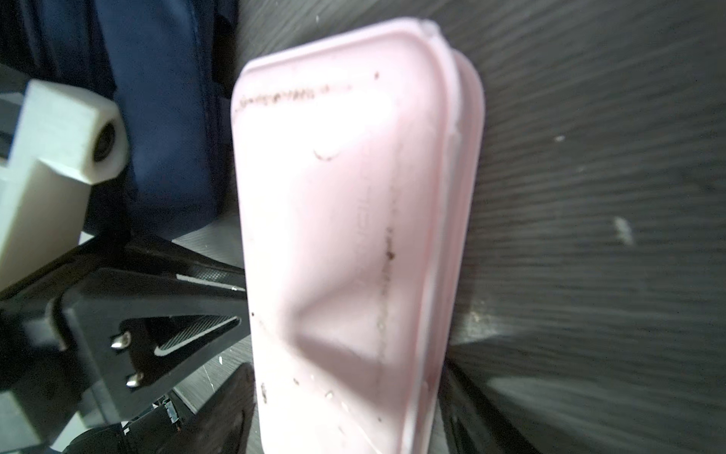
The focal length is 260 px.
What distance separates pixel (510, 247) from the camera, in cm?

around 7.6 cm

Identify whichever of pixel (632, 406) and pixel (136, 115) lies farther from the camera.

pixel (136, 115)

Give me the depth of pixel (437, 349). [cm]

around 8.2 cm

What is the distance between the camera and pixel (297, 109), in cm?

around 7.1 cm

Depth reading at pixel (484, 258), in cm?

around 8.1 cm

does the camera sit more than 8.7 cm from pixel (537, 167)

no

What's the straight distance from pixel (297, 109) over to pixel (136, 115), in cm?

around 8.9 cm

